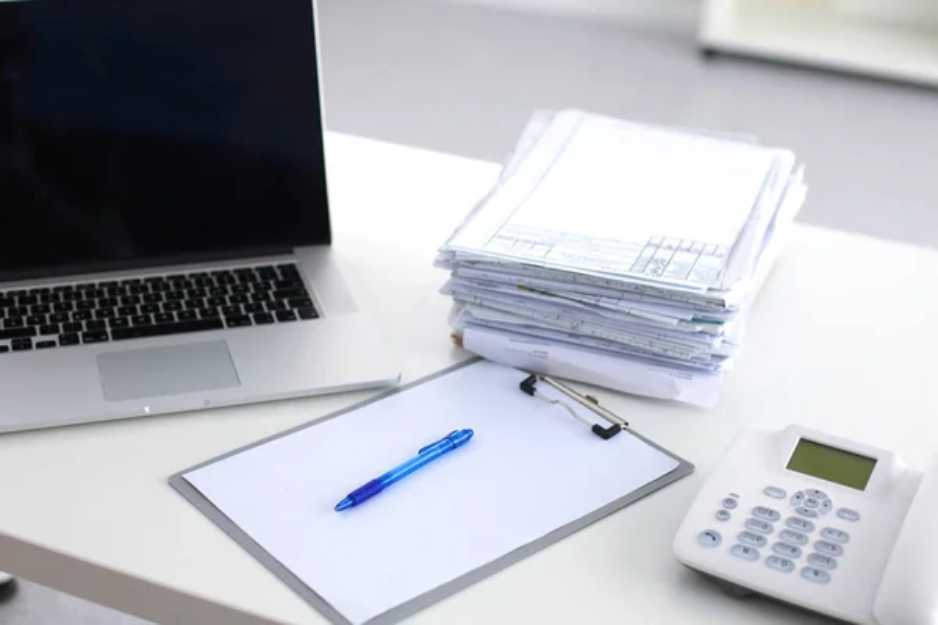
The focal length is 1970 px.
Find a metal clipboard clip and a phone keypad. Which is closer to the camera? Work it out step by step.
Metal clipboard clip: at (579, 399), depth ≈ 148.7 cm
Phone keypad: at (790, 536), depth ≈ 129.8 cm
Depths: 129.8 < 148.7
Closer to the camera: phone keypad
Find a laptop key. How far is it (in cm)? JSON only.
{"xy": [166, 328], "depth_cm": 153.9}
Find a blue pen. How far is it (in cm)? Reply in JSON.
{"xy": [407, 467], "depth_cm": 139.4}
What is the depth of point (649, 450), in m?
1.434
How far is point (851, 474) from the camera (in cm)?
135.5
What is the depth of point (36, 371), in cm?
148.1
